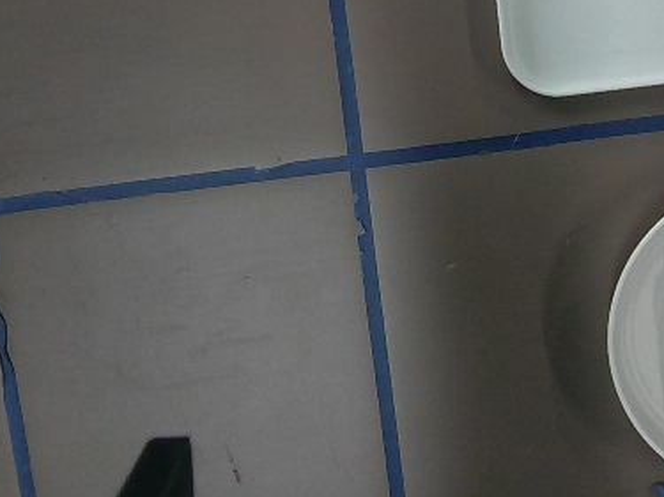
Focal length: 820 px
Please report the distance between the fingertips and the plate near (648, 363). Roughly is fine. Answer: 40 cm
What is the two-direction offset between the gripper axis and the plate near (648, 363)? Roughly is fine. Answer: right 16 cm / down 11 cm
